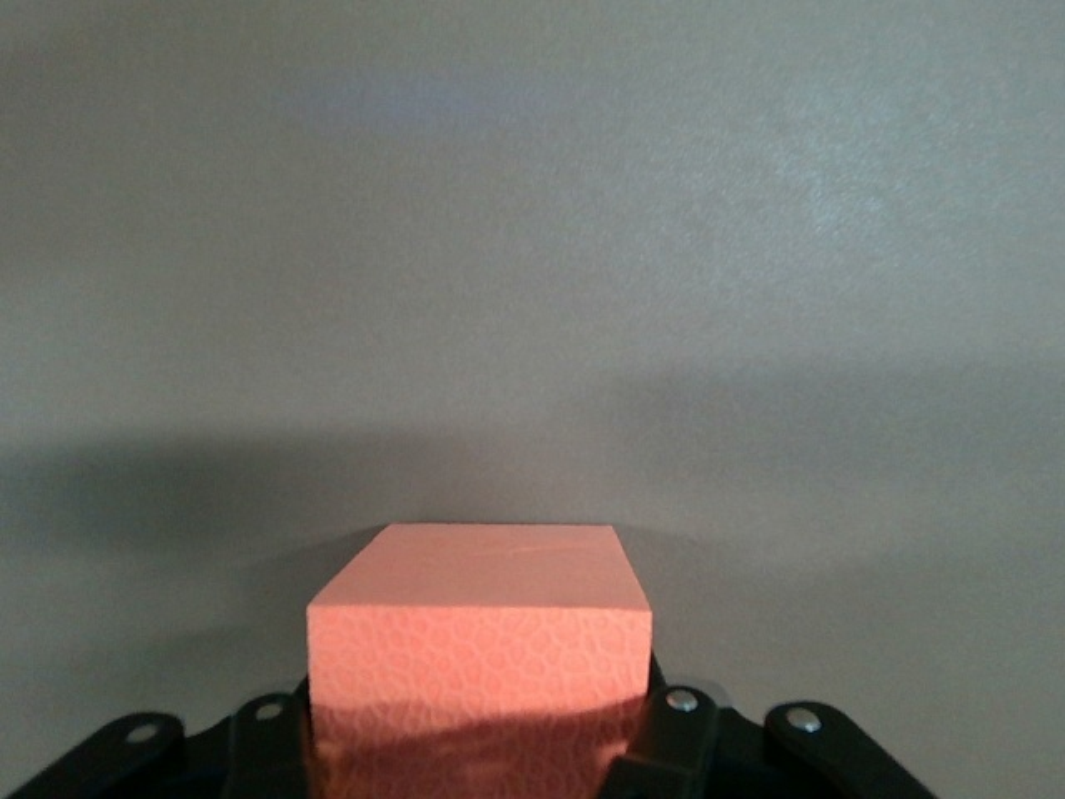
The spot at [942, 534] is 0.0 cm above the work surface.
